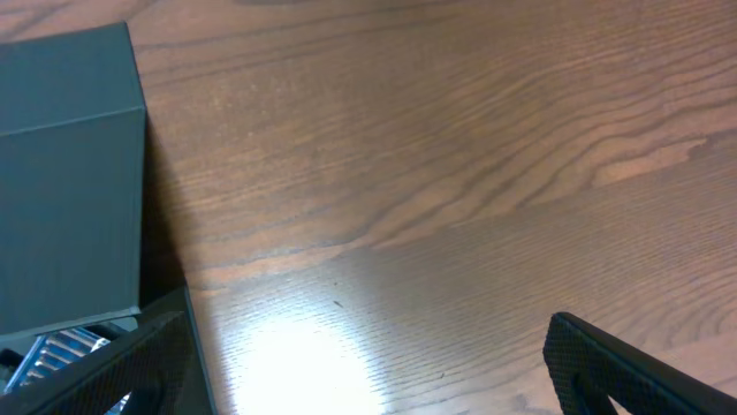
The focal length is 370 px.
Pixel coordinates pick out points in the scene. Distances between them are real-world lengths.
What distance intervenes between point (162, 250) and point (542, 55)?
403 millimetres

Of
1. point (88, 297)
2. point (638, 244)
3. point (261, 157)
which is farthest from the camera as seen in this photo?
point (638, 244)

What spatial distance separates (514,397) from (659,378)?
0.358 metres

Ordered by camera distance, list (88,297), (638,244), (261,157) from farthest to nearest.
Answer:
(638,244), (261,157), (88,297)

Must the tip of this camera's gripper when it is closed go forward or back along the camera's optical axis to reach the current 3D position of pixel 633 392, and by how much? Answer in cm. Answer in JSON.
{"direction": "back", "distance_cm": 2.8}

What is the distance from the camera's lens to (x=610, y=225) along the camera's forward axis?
366 mm

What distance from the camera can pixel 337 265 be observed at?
1.165 feet

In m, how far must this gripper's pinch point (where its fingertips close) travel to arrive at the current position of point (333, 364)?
0.292

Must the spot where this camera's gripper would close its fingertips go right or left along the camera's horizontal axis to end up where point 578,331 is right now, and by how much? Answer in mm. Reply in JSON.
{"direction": "right", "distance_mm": 48}

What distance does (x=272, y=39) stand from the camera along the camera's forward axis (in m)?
0.341

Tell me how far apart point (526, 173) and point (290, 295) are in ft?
0.836

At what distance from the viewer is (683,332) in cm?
37.6

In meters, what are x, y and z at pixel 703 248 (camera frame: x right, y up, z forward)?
(0.340, -0.043, 0.373)

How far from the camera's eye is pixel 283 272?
13.89 inches

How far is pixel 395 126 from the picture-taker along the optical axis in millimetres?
351

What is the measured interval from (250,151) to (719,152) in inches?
18.05

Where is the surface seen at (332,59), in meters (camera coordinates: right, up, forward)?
(-0.030, 0.135, 0.345)

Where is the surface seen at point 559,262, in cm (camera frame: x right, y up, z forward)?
(19.1, -5.5, 36.6)

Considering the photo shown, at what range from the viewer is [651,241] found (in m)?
0.369

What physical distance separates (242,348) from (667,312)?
424mm

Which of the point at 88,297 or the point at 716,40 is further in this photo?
the point at 716,40

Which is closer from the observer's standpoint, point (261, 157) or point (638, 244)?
point (261, 157)

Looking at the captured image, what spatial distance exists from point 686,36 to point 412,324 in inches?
15.22

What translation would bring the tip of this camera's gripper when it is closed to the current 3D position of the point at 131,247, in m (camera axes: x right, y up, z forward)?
(-0.179, 0.003, 0.190)

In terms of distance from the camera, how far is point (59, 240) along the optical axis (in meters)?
0.291

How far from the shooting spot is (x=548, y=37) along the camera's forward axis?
354 mm
